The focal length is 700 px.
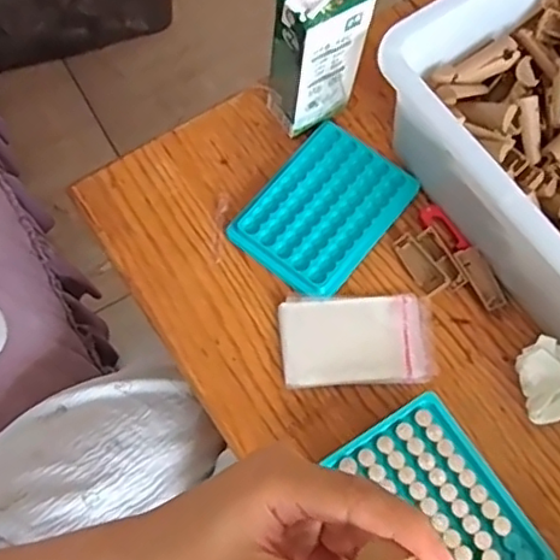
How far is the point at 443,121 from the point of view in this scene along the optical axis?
47.7 cm

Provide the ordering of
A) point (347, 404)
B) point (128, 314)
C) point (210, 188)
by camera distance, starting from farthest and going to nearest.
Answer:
point (128, 314), point (210, 188), point (347, 404)

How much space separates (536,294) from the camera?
1.651ft

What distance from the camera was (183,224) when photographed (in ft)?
1.787

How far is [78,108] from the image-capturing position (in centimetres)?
119.4

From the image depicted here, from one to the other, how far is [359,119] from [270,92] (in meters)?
0.079

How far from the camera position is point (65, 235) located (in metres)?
1.125

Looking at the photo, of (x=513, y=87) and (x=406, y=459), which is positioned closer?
(x=406, y=459)

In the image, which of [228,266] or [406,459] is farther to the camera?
[228,266]

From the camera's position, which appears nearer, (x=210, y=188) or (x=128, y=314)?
(x=210, y=188)

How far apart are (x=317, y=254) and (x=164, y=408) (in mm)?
179

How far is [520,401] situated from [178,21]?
980 mm

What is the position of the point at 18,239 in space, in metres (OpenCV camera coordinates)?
(-0.256, -0.040, 0.671)

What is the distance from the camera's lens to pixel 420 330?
0.518m

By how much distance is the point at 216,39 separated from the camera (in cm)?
124.4

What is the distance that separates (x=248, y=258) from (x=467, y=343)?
0.578 feet

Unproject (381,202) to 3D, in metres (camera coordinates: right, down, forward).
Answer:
(0.078, -0.059, 0.545)

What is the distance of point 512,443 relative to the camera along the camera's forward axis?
0.499 metres

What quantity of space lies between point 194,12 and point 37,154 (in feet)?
1.248

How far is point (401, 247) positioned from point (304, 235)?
77 millimetres

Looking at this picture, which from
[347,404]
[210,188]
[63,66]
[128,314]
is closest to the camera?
[347,404]

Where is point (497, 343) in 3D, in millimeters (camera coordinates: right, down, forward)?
(161, 47, 522)

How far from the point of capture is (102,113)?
3.948 ft
